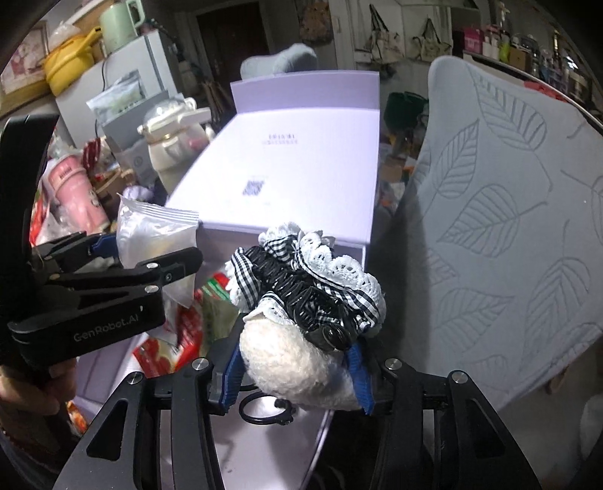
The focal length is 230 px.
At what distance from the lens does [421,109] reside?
1.31 m

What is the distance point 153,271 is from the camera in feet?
0.36

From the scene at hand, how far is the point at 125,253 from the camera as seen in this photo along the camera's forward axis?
0.13 m

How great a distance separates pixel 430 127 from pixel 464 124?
61mm

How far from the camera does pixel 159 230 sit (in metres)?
0.13

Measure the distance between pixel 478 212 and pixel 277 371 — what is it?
0.32 m

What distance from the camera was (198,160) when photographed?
266 millimetres

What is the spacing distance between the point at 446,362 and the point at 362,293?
33.5 cm

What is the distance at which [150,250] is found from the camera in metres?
0.13

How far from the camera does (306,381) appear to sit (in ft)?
0.25

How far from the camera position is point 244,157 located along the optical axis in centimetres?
24.3

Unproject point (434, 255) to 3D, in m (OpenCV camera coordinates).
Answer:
(0.214, -0.003, 0.317)

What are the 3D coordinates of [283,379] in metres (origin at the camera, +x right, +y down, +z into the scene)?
(-0.005, 0.043, 0.074)

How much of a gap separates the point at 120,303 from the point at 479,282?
1.221 ft

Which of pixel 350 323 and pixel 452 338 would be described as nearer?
pixel 350 323

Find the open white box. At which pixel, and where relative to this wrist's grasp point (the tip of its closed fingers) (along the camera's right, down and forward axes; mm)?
(124, 362), offset (-188, 77, 52)

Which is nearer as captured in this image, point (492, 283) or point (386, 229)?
point (492, 283)

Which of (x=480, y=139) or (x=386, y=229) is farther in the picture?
(x=386, y=229)
